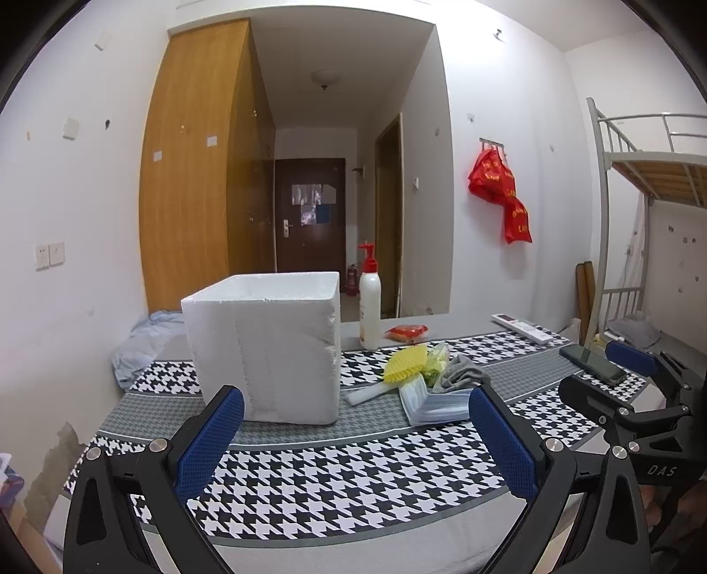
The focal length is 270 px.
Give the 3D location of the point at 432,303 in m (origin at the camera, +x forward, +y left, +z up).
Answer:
(1.793, -0.522, 0.021)

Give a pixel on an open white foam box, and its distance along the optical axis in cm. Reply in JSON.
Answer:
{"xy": [265, 344], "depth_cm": 27.7}

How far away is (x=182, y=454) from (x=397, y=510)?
0.21 meters

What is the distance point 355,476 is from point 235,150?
1734 mm

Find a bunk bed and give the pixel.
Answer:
[640,177]

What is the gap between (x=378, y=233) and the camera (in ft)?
9.58

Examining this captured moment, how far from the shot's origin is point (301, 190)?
364.1cm

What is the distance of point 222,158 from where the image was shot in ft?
3.92

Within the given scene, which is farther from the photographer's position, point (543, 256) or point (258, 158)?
point (258, 158)

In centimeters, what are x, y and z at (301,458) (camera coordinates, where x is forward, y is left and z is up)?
(25.7, 5.9, -16.4)

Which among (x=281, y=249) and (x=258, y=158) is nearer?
(x=258, y=158)

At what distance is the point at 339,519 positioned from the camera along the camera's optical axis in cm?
18.2

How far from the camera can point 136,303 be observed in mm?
1182

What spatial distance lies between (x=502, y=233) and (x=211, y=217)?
173.6 cm

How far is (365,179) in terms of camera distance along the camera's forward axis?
3.28 meters

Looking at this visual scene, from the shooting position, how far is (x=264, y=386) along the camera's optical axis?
29.1 cm

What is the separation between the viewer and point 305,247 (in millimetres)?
3882

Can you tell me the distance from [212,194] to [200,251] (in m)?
0.33

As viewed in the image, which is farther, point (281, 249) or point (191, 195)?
point (281, 249)

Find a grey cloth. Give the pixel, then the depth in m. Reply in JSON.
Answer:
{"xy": [464, 375], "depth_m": 0.341}
